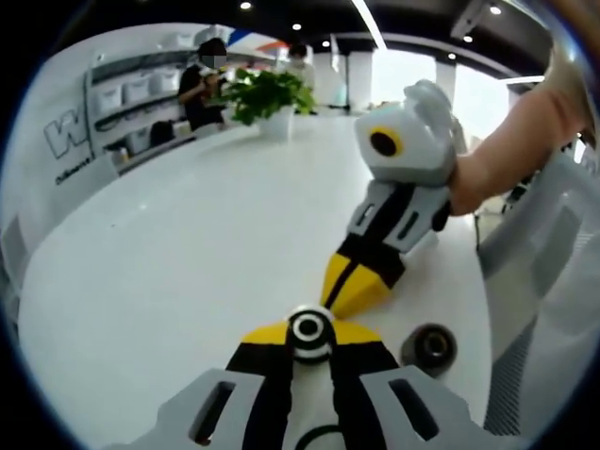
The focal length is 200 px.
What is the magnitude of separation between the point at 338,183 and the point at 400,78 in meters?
5.182

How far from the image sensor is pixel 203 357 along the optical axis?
0.114 meters

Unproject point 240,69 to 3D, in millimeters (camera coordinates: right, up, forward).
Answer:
(-229, 581, 558)

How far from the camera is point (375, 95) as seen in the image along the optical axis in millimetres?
3931

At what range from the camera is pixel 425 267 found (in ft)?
0.575

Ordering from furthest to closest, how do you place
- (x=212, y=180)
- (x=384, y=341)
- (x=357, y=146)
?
(x=357, y=146)
(x=212, y=180)
(x=384, y=341)

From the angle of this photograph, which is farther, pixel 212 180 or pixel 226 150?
pixel 226 150

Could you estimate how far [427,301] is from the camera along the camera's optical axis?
14.3 centimetres

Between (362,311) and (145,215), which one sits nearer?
(362,311)

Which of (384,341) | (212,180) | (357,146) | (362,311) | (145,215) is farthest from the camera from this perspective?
(357,146)

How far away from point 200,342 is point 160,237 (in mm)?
185

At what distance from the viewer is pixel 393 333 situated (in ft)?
0.409

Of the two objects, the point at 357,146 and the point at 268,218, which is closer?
the point at 268,218

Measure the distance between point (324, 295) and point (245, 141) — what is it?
2.518 ft

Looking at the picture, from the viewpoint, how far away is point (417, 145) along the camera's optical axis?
0.112m

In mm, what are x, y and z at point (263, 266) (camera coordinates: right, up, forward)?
(-36, -41, 192)

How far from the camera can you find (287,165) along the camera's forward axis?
438 mm

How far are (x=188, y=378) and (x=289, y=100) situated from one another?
30.22 inches

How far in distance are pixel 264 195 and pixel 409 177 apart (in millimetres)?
230

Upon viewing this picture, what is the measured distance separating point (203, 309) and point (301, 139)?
0.672 m

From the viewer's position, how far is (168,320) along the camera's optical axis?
13.8cm

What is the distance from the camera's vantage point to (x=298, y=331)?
0.370 feet

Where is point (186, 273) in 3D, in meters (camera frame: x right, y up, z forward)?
(-0.122, -0.050, 0.186)
